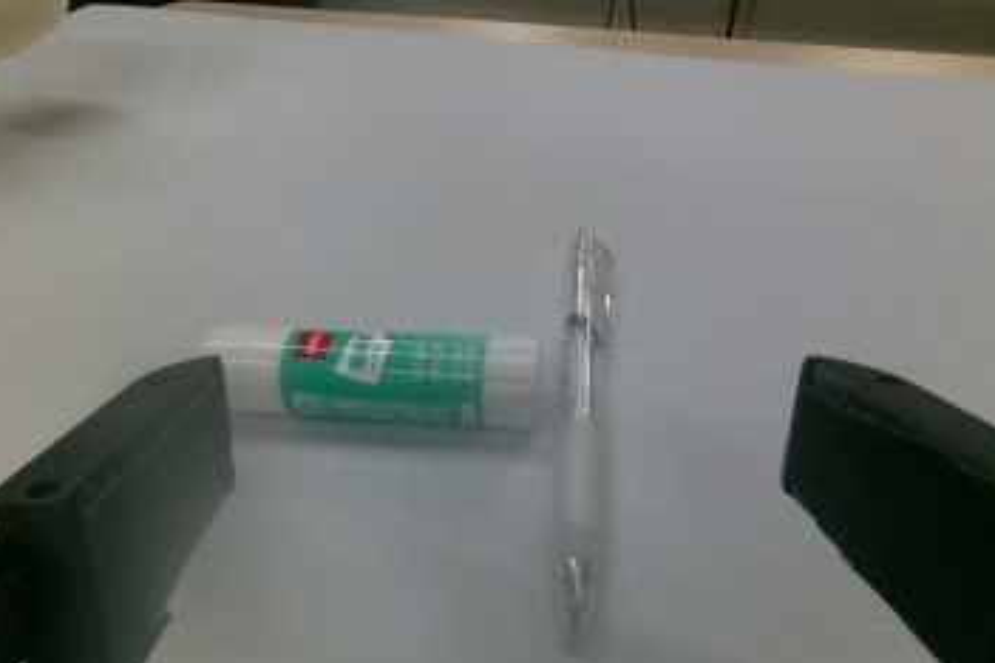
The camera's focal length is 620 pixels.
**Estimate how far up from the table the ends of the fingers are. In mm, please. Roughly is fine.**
55 mm.

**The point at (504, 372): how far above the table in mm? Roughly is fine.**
21 mm.

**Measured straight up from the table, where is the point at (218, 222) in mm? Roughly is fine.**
0 mm.

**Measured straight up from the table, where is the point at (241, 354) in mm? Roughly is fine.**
22 mm.

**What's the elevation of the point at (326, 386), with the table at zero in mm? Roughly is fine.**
16 mm.

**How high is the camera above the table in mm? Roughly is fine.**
139 mm.

